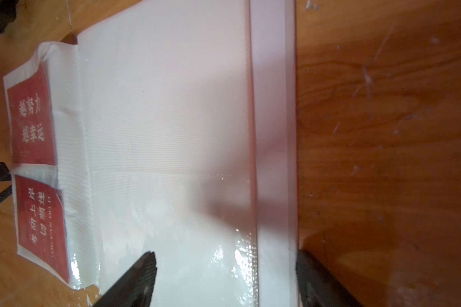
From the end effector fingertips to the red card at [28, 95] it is 29.3 cm.
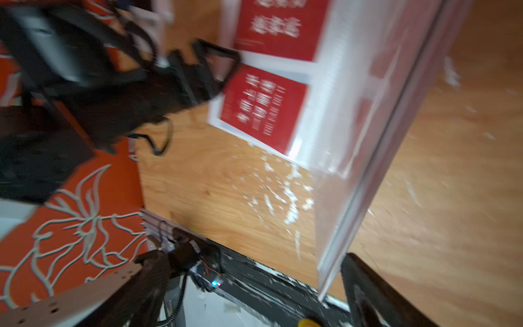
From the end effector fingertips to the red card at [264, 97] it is 23.2 cm.
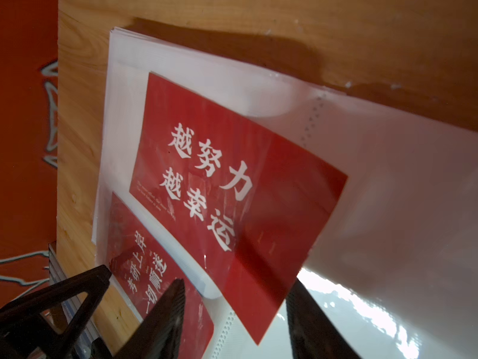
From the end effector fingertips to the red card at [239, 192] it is 4.6 cm.
